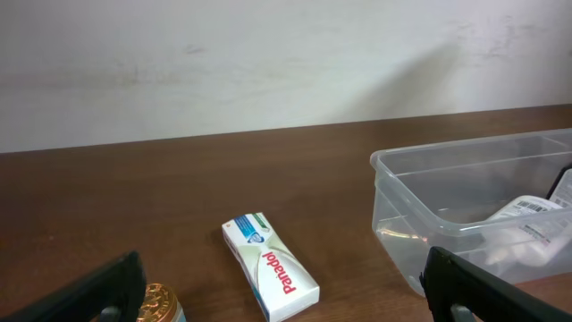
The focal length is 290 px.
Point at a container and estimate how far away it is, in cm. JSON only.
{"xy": [448, 182], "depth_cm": 36.1}
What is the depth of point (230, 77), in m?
0.575
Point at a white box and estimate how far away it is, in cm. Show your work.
Location: (284, 286)
Opposite edges: (246, 275), (290, 252)
Apparent span = √((290 - 246)² + (275 - 252)²) = 50 px
Real span ≈ 4.7 cm
Depth = focal length · real span / apparent span = 290 · 4.7 / 50 = 27.3 cm
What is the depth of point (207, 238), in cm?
35.3
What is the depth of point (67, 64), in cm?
51.4
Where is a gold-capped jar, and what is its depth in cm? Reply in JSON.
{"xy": [162, 309], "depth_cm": 21.4}
